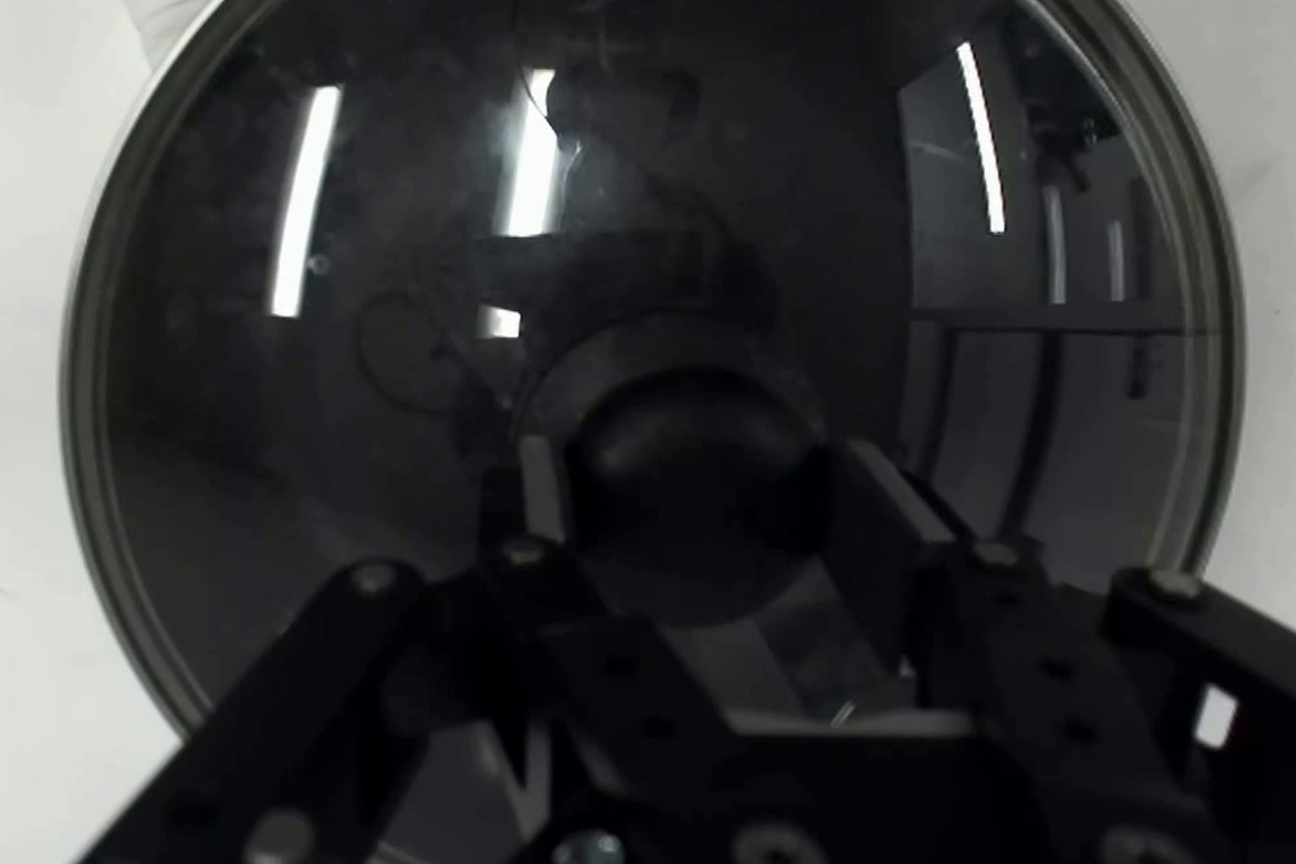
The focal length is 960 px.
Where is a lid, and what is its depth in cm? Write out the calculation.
Position in the image: (760, 163)
Edge pixels: (68, 326), (1237, 306)
Size in pixels = sqrt((1237 - 68)**2 + (326 - 306)**2) = 1169 px
True size ~ 25.0 cm
Distance = focal length * true size / size in pixels = 960 * 25.0 / 1169 = 20.5 cm
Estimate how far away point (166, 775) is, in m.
0.09
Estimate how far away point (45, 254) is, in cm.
31.7
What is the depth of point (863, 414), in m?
0.22
